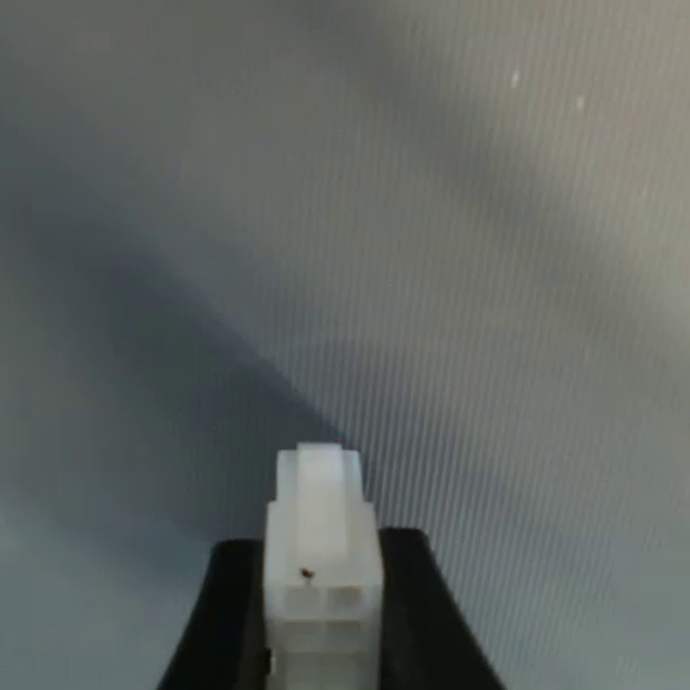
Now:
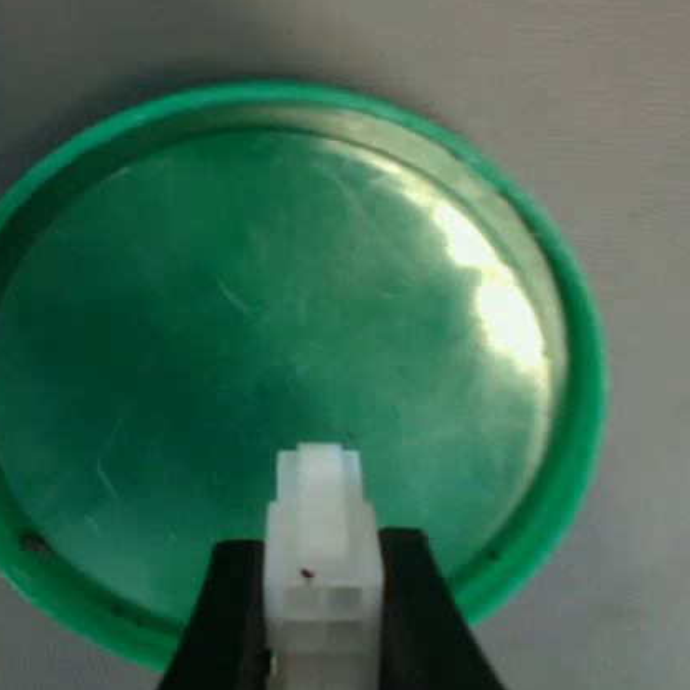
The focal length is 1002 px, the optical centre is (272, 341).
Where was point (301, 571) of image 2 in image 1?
moved
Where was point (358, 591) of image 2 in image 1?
moved
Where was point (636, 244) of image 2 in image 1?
out of view
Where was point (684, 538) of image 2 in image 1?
out of view
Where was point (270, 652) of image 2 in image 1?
on the gripper
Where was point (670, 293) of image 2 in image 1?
out of view
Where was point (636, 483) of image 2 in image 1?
out of view
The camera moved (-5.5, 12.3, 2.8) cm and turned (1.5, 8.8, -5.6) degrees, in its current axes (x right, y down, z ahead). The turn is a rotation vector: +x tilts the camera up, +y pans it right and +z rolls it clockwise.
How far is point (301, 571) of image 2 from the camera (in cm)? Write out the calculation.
Same point in image 1: it moved, so can't triangulate
Depth by eye ≈ 9.8 cm
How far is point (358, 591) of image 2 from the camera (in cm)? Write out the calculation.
Same point in image 1: it moved, so can't triangulate
Depth by eye ≈ 9.8 cm
